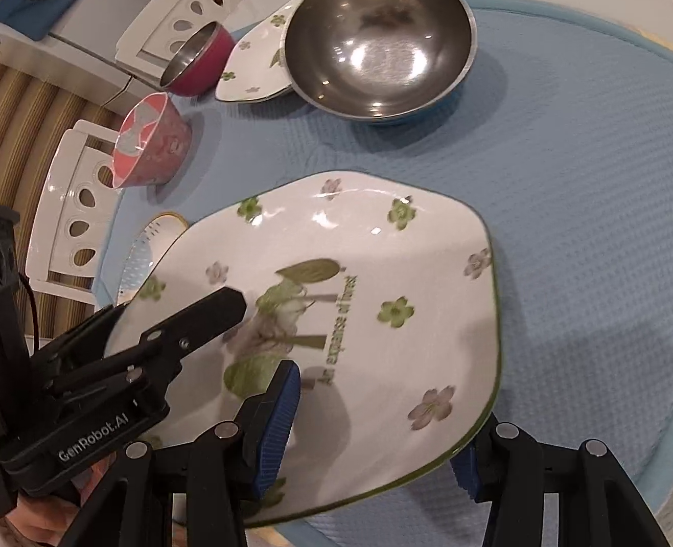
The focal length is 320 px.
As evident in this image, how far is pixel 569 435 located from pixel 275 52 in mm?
416

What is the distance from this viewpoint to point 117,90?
805mm

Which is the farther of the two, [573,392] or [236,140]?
[236,140]

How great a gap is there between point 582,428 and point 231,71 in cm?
42.9

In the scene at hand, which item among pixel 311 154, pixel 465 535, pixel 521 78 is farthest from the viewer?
pixel 311 154

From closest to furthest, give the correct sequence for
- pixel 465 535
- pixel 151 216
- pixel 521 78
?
pixel 465 535 → pixel 521 78 → pixel 151 216

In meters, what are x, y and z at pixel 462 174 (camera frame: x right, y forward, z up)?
(0.074, 0.173, 0.060)

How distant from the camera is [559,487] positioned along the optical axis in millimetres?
52

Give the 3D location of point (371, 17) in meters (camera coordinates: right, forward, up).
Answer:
(0.020, 0.163, 0.175)

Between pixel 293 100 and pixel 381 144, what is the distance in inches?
4.62

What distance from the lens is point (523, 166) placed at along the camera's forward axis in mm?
155

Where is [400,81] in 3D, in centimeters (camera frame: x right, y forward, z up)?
(4.0, 17.6, 12.6)

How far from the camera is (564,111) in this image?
143 mm

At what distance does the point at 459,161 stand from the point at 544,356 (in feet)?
0.40

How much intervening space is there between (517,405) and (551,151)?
14.5 cm

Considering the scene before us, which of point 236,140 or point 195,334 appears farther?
point 236,140

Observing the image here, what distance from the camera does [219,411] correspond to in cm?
13.7

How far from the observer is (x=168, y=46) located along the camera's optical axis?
0.51 meters

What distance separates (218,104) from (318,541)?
1.481 feet

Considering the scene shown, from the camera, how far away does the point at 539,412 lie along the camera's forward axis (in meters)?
0.12

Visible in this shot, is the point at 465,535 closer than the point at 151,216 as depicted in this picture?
Yes

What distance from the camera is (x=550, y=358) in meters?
0.13

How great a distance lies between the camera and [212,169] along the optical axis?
0.983ft
